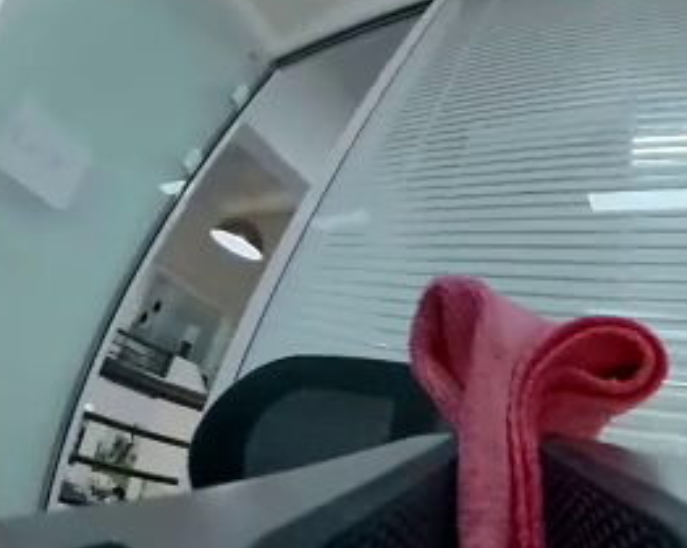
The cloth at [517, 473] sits 3.4 inches from the camera.
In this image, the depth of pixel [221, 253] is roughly 161.0 inches.
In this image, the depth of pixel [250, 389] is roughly 13.9 inches.
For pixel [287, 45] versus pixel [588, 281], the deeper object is pixel [287, 45].
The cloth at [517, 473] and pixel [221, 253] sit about 165.1 inches from each other.
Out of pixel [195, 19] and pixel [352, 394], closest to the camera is pixel [352, 394].
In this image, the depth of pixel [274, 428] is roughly 13.3 inches.
